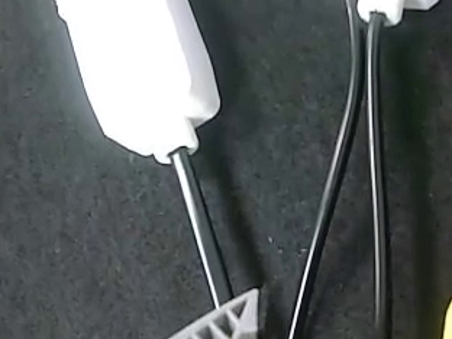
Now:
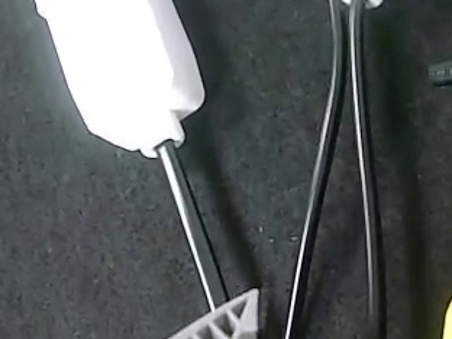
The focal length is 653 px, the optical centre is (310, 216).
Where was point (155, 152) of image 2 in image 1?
[169, 159]
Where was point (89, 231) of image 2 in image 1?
[97, 233]
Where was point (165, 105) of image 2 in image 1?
[181, 111]
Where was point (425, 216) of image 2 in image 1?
[435, 234]
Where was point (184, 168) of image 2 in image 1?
[197, 176]
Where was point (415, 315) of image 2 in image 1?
[421, 331]
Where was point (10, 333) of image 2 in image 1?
[13, 332]
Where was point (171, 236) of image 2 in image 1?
[180, 242]
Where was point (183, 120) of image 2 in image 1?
[197, 128]
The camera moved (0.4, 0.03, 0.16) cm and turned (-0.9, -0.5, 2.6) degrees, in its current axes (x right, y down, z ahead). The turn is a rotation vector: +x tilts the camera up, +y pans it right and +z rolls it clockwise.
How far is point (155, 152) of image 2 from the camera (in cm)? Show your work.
Same point in image 1: (169, 159)
Lens distortion: small
Without the rotation = (169, 159) rotated by (0.9, 0.5, -2.6) degrees = (172, 155)
Parallax in x = 172 - 155 = 17 px
Pixels from centre = 172 - 310 = -138 px
Depth = (focal length * move right - pixels from centre * move ahead) / parallax = (653 * 0.4 - (-138) * 0.16) / 17 = (261.2 - (-22.08)) / 17 = 283.28 / 17 = 16.7 cm
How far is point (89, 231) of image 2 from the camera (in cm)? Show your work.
Same point in image 1: (97, 233)
Lens distortion: small
Without the rotation = (97, 233) rotated by (0.9, 0.5, -2.6) degrees = (104, 232)
Parallax in x = 104 - 89 = 15 px
Pixels from centre = 104 - 310 = -206 px
Depth = (focal length * move right - pixels from centre * move ahead) / parallax = (653 * 0.4 - (-206) * 0.16) / 15 = (261.2 - (-32.96)) / 15 = 294.16 / 15 = 19.6 cm
